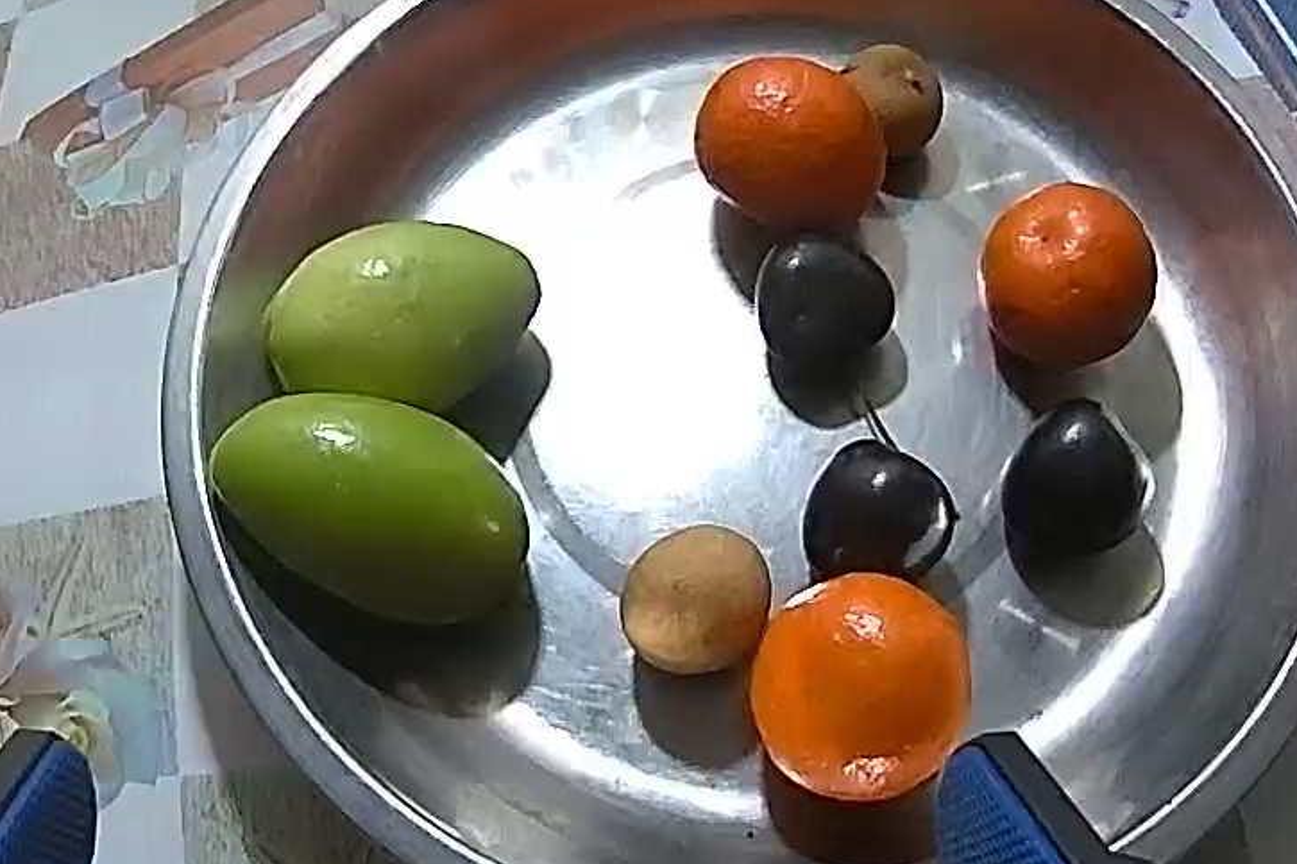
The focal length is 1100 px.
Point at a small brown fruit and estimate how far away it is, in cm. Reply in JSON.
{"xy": [696, 594], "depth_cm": 17.8}
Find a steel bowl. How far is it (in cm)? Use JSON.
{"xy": [598, 804], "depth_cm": 18.2}
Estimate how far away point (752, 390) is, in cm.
21.5
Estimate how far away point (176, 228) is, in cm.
26.1
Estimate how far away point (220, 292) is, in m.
0.21
